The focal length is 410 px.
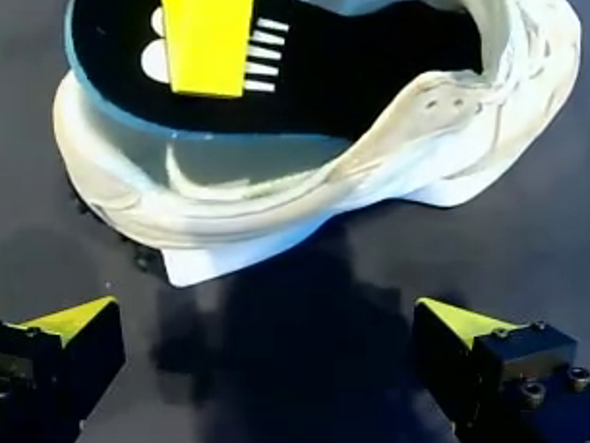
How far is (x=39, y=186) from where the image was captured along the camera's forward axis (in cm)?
21.7

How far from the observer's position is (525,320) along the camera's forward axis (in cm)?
20.8

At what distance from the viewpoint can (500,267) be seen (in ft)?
0.700

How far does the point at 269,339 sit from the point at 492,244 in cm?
13.3

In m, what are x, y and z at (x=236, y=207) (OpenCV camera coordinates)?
(-0.019, -0.004, 0.131)

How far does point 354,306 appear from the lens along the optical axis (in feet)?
0.687

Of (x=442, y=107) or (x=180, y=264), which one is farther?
(x=180, y=264)

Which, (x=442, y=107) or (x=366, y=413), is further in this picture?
(x=366, y=413)

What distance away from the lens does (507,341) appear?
0.269ft

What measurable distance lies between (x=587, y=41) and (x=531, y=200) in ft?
0.522

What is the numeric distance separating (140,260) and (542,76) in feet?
0.757

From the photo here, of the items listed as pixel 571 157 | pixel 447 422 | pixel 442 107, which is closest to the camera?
pixel 442 107

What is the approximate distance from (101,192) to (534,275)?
0.227 meters

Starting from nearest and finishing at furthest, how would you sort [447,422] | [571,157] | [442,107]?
1. [442,107]
2. [447,422]
3. [571,157]

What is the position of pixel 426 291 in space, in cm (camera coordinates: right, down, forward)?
(7.0, 3.9, 21.1)

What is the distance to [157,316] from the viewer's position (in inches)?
8.11

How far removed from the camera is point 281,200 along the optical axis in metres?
0.131

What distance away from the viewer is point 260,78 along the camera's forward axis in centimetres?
11.4

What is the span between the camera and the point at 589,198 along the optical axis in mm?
221

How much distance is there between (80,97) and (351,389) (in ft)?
0.599

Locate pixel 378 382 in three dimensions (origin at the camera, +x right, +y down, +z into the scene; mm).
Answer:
(44, 86, 202)

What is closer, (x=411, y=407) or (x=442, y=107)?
(x=442, y=107)

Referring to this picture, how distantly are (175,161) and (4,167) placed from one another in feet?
0.577
